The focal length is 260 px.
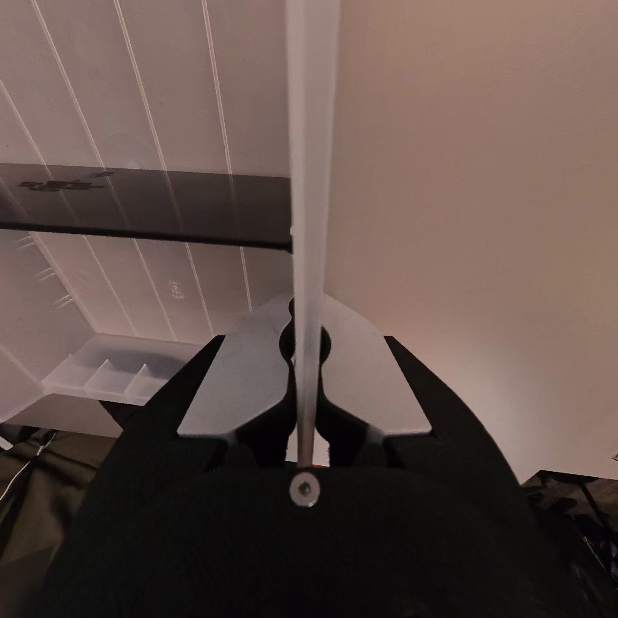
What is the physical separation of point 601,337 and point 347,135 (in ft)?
0.650

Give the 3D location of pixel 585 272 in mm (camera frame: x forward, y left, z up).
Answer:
(139, -148, 20)

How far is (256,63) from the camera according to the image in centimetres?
10.5

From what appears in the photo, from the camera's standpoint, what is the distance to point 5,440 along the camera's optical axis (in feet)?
1.554

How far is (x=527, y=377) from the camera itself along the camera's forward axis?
0.192 meters

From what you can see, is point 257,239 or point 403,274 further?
point 403,274

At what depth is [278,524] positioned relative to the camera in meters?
0.045

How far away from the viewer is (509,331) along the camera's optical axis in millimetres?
169

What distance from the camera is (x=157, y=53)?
4.20 inches

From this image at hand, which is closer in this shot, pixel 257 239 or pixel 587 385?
pixel 257 239

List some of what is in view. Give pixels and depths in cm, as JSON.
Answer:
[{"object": "beige wall", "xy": [467, 200], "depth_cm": 12.5}]

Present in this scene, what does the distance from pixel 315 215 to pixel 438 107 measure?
0.099m

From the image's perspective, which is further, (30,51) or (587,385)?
(587,385)

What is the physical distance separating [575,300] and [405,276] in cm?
9.8

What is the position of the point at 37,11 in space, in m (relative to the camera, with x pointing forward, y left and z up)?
(0.103, 0.108, 0.118)

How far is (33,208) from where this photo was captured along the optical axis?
10.0 centimetres

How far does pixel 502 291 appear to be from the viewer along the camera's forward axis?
15.3cm

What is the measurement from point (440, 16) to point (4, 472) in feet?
2.390
